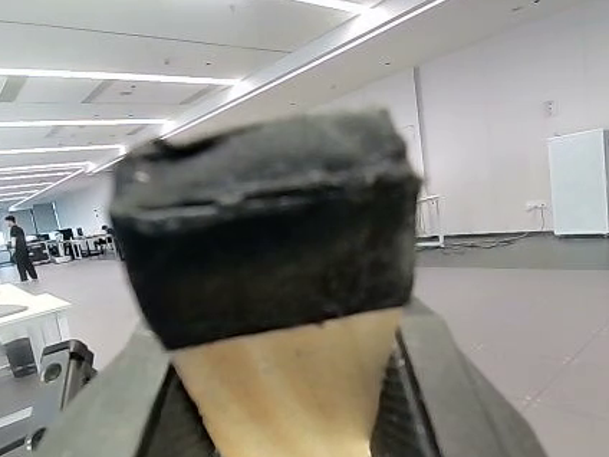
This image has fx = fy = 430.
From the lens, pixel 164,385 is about 2.4 inches away.
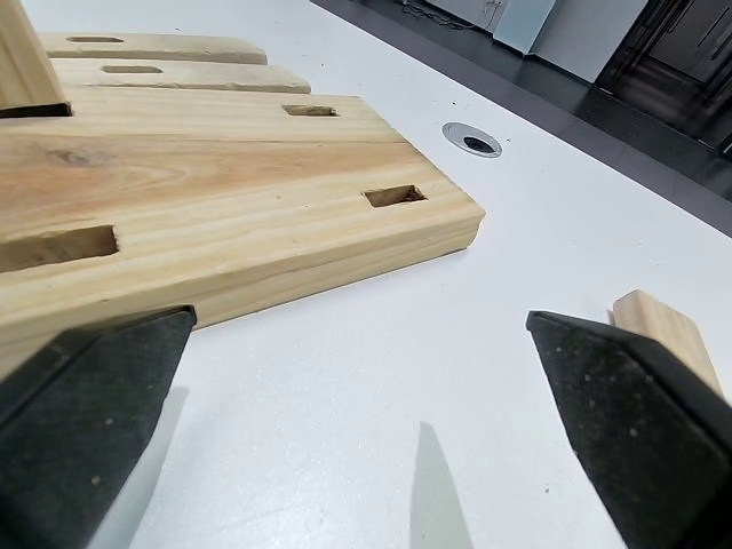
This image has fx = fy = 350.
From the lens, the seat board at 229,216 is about 5.1 inches away.
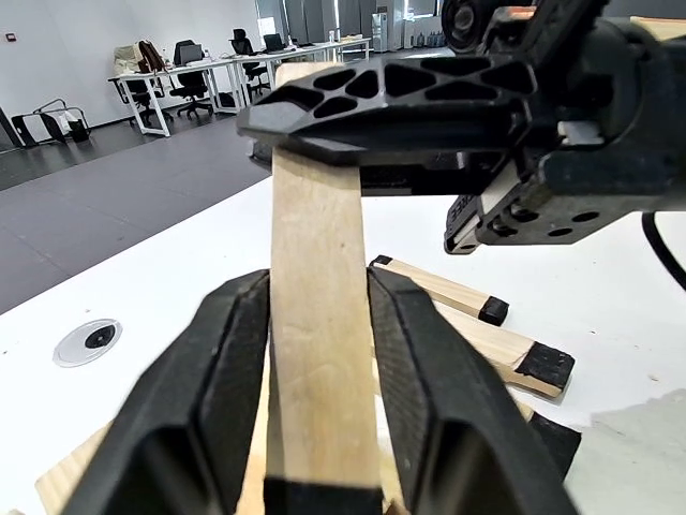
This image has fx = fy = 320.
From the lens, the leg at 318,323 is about 3.5 inches away.
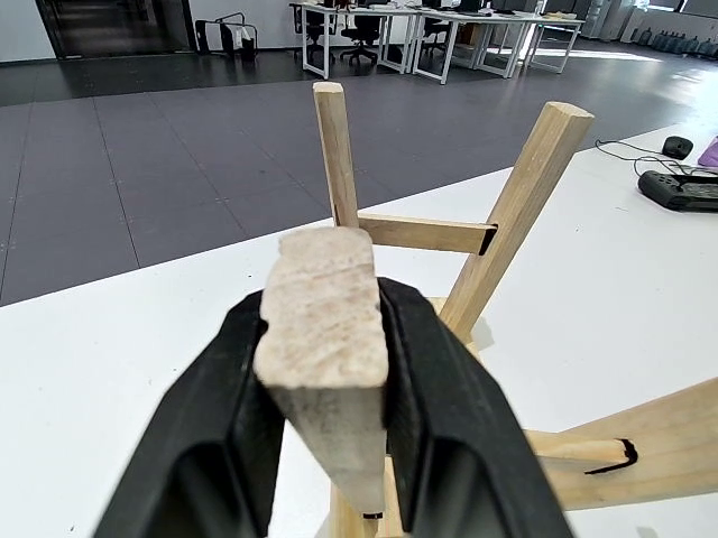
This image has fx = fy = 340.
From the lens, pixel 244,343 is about 2.5 inches away.
